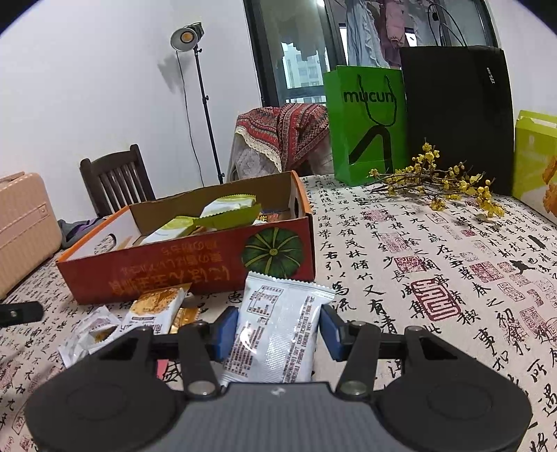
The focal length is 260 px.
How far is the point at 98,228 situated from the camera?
343mm

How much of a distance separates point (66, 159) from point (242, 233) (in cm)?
93.3

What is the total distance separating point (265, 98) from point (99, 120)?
126.2 centimetres

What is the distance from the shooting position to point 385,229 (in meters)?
0.334

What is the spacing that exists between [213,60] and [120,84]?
30.26 inches

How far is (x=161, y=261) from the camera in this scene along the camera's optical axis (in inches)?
9.45

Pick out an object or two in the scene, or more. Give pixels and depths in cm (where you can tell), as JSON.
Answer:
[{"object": "white snack packet", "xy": [279, 329], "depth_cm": 12.6}, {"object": "open red cardboard box", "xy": [194, 275], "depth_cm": 24.9}, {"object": "yellow-green box", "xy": [536, 164]}, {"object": "green bag", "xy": [365, 121], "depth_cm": 47.3}, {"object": "black bag", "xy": [455, 115], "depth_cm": 38.5}]

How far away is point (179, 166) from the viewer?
1.631 meters

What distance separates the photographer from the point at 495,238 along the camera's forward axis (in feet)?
0.858

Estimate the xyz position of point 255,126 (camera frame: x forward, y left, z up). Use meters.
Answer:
(1.117, 0.112, 0.589)

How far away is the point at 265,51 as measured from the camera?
5.013 feet

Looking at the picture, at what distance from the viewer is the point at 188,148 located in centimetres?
177.4

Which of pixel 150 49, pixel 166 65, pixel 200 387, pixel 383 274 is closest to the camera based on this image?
pixel 200 387

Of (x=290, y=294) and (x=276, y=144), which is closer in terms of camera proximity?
(x=290, y=294)

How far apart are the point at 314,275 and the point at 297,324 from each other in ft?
0.437

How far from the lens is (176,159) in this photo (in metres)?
1.592

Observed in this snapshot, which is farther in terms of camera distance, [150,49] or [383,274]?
[150,49]

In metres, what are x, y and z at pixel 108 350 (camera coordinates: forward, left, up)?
(0.068, 0.057, -0.034)
